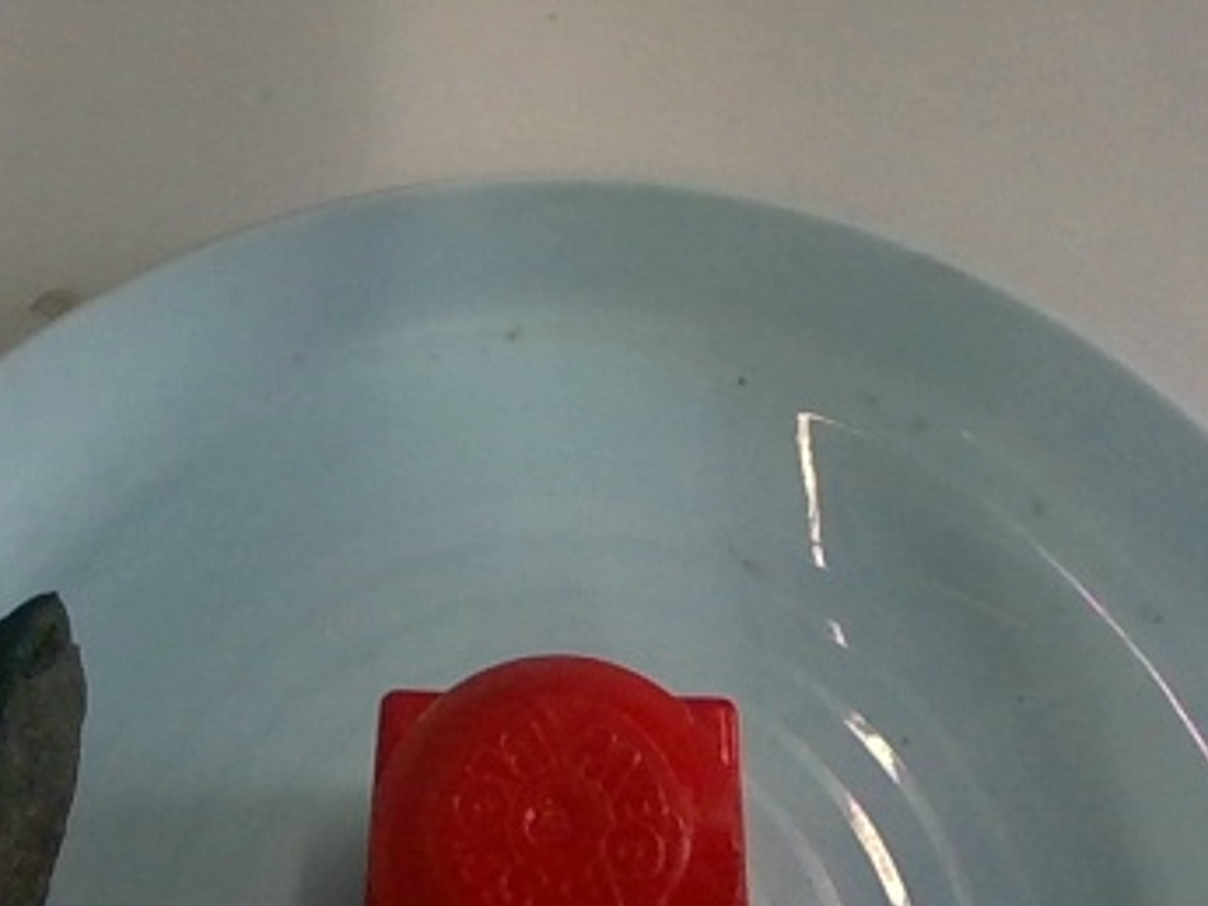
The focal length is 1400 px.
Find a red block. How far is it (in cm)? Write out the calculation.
Location: (554, 890)
Opposite edges: (370, 872), (748, 885)
Size in pixels = √((748 - 370)² + (885 - 872)²) = 378 px
Actual size ≈ 2.7 cm
Distance from the camera = focal length · actual size / size in pixels = 1400 · 2.7 / 378 = 10.0 cm
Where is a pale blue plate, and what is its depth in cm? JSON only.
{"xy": [442, 418], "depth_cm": 17.4}
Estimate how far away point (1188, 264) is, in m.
0.195
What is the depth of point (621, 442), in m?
0.172
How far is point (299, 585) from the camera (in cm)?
16.3
